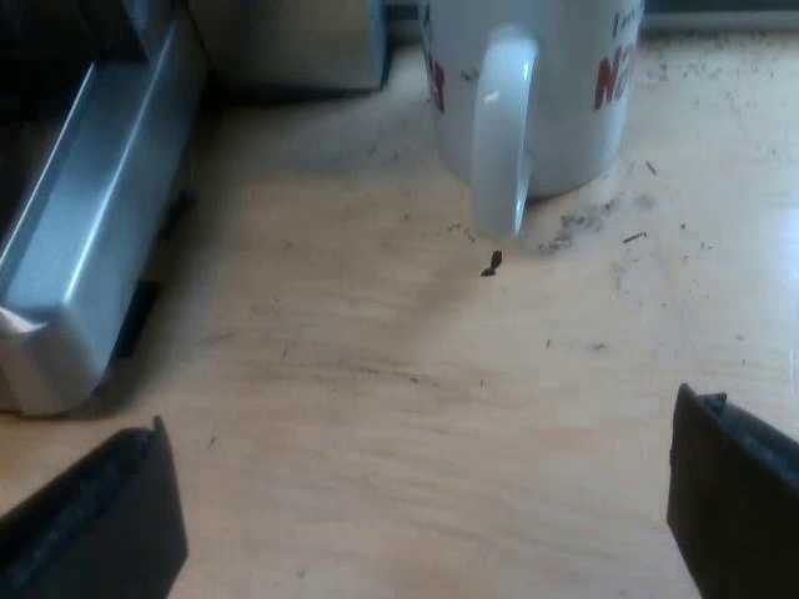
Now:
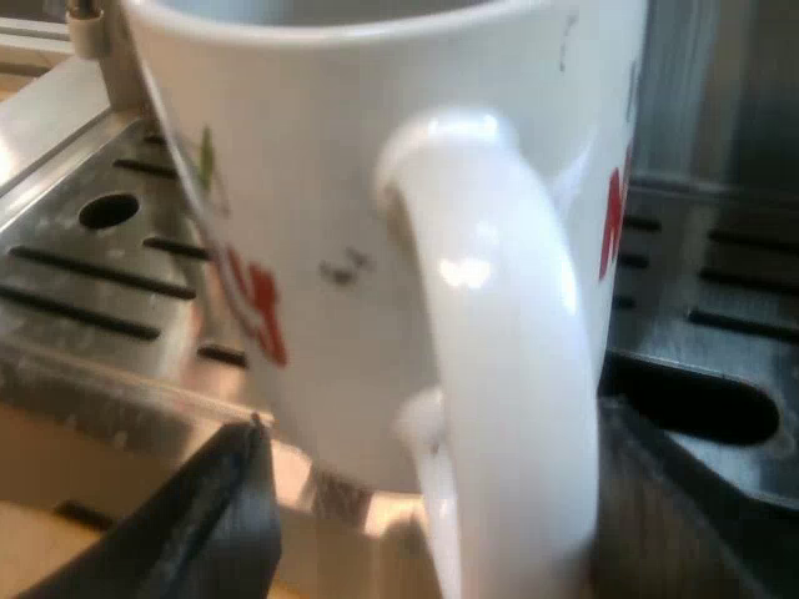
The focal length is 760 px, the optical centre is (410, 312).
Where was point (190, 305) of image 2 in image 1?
out of view
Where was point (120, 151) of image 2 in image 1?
out of view
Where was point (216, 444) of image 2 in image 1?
on the gripper
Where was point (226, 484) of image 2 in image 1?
on the gripper
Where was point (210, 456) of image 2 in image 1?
on the gripper
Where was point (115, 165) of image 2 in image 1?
out of view
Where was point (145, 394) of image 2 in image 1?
out of view
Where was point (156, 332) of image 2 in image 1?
out of view
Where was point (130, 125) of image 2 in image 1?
out of view
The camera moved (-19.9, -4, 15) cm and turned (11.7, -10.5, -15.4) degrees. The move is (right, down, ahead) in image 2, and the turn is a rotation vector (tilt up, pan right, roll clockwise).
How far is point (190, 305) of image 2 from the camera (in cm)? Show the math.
Match in image 1: out of view, so can't triangulate
Depth ~ 20.6 cm
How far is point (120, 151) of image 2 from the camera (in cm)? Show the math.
Match in image 1: out of view, so can't triangulate
Depth ~ 26.9 cm
